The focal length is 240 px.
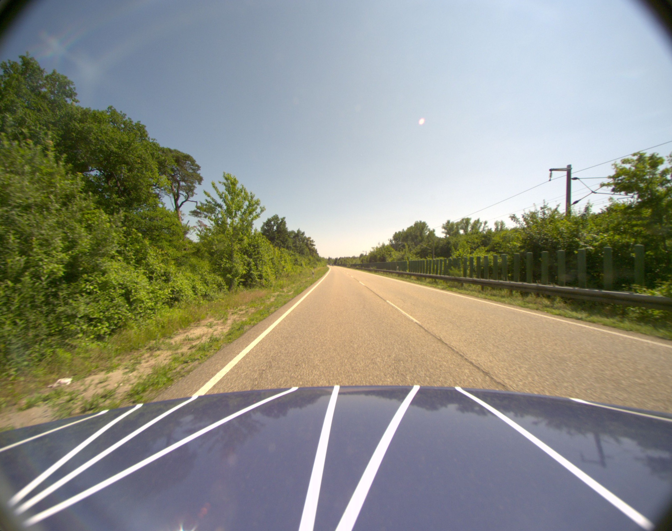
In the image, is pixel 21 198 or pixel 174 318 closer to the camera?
pixel 21 198

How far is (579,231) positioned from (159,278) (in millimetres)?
16655

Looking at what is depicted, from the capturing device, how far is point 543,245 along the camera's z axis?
1169 centimetres

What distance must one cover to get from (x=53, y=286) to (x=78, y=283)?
42 cm

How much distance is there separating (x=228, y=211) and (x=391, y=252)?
41.1m

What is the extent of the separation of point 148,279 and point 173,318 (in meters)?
2.05

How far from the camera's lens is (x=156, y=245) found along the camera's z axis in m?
22.5

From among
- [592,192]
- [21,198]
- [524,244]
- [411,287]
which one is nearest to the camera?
[21,198]

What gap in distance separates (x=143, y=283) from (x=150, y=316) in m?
1.28

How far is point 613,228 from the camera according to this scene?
28.1 feet

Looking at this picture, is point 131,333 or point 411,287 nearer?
point 131,333

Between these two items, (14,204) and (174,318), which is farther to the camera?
(174,318)

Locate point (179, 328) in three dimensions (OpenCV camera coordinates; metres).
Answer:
(-4.42, 1.69, 6.62)

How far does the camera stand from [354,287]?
57.3 ft

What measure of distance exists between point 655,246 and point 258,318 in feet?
43.1

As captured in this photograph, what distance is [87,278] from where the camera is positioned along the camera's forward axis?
17.6ft

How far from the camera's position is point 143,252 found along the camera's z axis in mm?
6852

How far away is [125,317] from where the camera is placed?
5671 millimetres

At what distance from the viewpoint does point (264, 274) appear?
56.4 feet

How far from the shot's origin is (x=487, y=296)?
35.5 ft

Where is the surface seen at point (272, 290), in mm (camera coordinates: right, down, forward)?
(-4328, 1445, 15688)

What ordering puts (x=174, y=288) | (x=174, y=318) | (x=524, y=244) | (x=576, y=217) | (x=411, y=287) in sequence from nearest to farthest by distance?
(x=174, y=318), (x=174, y=288), (x=576, y=217), (x=524, y=244), (x=411, y=287)

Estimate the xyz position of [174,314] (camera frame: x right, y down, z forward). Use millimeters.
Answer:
(-5203, 1470, 7547)
